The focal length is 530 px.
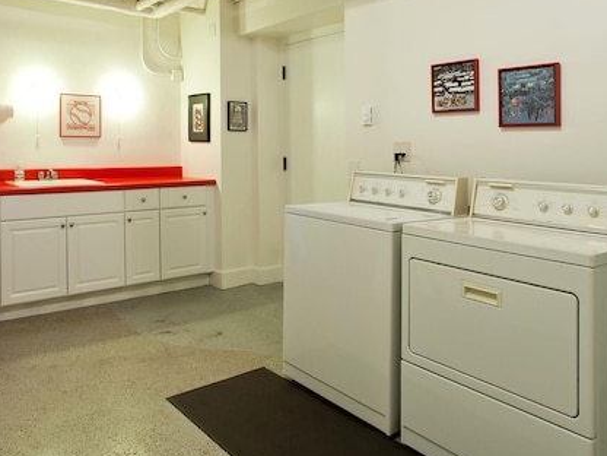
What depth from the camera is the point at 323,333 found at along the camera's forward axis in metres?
2.59

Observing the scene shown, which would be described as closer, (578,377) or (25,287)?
(578,377)

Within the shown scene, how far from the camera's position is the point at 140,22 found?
4607 millimetres

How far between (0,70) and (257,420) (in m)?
3.36

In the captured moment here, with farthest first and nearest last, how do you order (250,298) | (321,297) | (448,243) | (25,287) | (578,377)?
(250,298) > (25,287) > (321,297) > (448,243) > (578,377)

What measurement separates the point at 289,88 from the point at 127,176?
1663mm

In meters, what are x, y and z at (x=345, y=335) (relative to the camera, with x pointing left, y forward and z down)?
(-0.18, 2.47, 0.49)

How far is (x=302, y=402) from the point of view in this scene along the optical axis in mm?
2647

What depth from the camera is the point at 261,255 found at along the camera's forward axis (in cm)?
480

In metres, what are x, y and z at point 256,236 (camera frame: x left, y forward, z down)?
(0.44, 4.79, 0.07)

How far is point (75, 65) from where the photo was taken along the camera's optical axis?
4.28 metres

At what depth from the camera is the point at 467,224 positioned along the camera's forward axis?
2.28 m

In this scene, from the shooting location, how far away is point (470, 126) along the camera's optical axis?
276 centimetres

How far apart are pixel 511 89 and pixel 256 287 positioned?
9.20ft

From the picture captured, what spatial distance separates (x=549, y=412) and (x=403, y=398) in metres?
0.60

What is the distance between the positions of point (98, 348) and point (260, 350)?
3.28 ft

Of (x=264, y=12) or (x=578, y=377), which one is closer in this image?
(x=578, y=377)

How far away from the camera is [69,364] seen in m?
2.96

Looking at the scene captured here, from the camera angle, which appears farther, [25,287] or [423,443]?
[25,287]

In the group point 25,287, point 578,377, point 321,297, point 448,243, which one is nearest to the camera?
point 578,377

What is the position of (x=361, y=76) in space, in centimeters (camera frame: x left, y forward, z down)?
(-35, 327, -93)

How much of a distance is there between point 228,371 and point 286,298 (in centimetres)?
56

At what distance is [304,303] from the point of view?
2.69m
